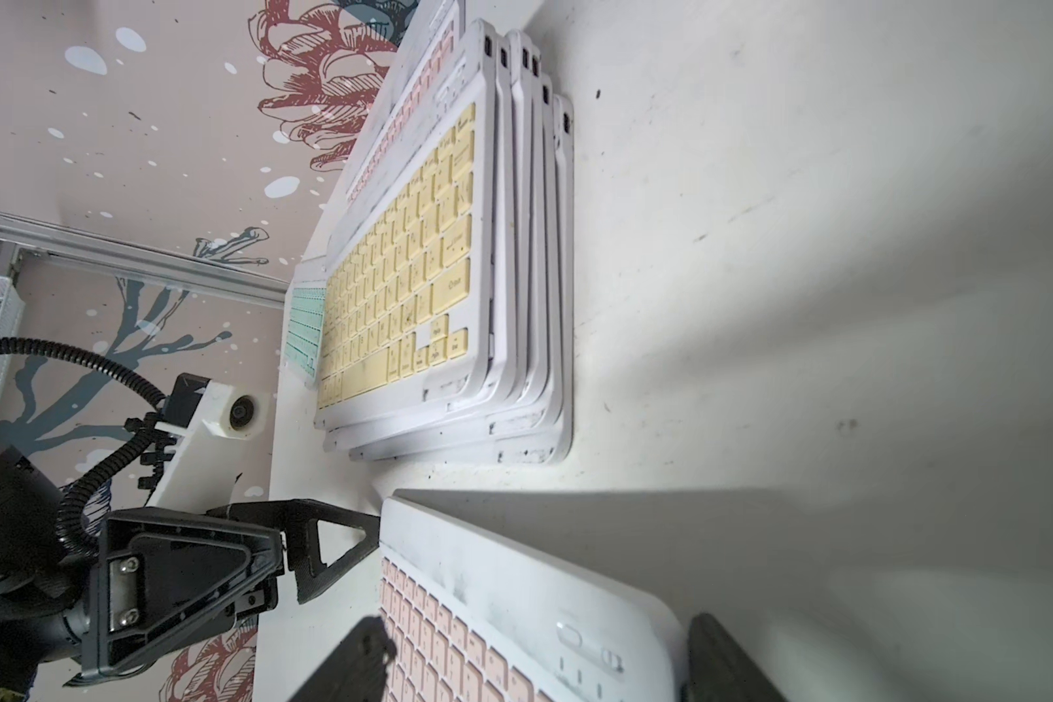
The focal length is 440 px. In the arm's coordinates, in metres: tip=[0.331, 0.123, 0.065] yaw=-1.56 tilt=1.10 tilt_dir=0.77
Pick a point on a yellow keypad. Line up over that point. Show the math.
Yellow keypad: pixel (399, 282)
Spot straight below the gripper: (679, 609)
Error right in the picture ≈ -0.125 m
Error up in the picture ≈ 0.128 m
Picture right, in the arm's axes = (cos(yaw), sin(yaw)) = (cos(-1.56), sin(-1.56)) = (0.011, -1.000)
Picture up, in the arm's axes = (-sin(yaw), cos(yaw)) = (1.000, 0.011)
Move = error right × picture right + error up × picture up = -0.125 × (0.011, -1.000) + 0.128 × (1.000, 0.011) = (0.127, 0.126) m
Goal = tip + move = (0.331, 0.123) + (0.127, 0.126) = (0.458, 0.249) m
Length of the move = √(0.127² + 0.126²) = 0.179 m
Lined up before the move (within 0.02 m)? 0.179 ≥ 0.02, so no
